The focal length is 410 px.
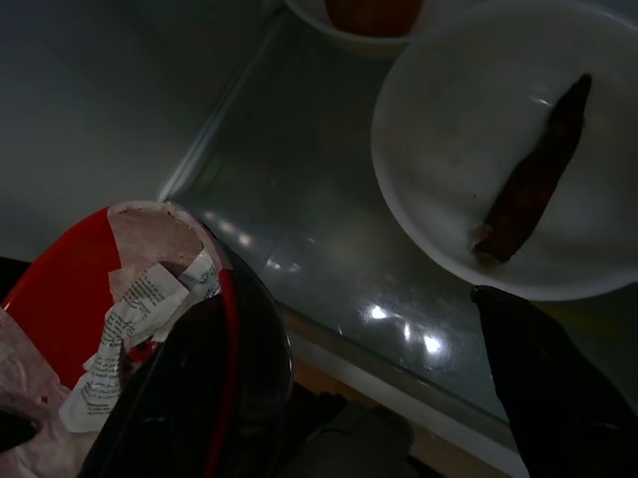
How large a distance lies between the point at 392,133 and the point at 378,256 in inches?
2.92

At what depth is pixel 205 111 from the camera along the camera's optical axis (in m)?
0.27

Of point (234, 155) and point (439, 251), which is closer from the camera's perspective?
point (439, 251)

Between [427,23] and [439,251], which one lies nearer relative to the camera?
[439,251]

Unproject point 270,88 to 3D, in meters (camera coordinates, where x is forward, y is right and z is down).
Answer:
(0.277, -0.035, -0.100)

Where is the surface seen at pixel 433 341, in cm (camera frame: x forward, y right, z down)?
(23.1, 6.4, 6.2)

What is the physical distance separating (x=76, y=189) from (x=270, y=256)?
11.3cm

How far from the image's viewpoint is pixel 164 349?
0.08 m

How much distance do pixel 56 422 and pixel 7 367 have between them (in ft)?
0.09

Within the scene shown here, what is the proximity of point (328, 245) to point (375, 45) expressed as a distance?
0.387 feet

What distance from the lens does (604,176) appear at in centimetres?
21.7

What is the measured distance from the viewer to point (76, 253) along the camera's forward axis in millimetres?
156

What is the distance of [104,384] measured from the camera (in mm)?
142

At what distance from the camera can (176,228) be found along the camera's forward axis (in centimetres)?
14.1

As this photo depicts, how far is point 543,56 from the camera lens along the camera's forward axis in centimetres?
22.6

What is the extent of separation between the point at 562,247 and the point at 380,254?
9.8 centimetres

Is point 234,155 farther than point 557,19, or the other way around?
point 234,155

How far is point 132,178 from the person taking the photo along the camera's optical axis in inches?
9.49

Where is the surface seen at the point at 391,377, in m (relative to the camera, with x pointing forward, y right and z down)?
(0.224, 0.039, 0.080)

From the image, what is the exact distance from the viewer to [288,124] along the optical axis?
270 millimetres

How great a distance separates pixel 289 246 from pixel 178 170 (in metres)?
0.09
